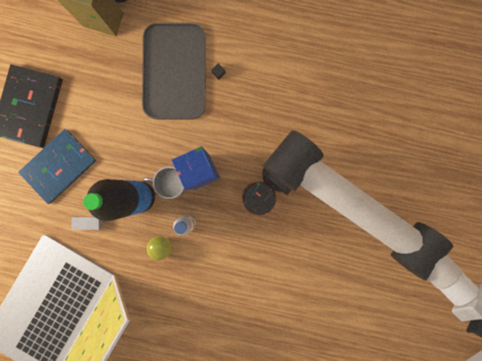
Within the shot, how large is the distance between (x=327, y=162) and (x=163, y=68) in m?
0.52

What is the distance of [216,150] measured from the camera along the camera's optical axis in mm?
957

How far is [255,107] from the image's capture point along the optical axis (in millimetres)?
960

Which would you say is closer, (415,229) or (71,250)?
(415,229)

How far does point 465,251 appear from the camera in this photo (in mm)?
956

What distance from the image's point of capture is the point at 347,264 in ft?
3.13

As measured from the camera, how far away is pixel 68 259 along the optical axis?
3.073 ft

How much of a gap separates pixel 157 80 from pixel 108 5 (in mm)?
212

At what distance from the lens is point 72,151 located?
0.94m

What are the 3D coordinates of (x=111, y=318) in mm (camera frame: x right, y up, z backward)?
(-309, -329, -825)

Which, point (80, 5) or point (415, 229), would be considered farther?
point (80, 5)

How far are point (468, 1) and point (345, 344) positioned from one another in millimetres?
1016

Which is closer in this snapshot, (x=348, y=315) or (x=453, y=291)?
(x=453, y=291)

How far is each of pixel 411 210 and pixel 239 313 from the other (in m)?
0.55

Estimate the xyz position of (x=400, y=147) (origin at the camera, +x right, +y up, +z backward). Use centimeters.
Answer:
(44.1, 9.3, -96.0)

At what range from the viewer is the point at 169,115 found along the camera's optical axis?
0.95 meters

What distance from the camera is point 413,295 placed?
953 mm
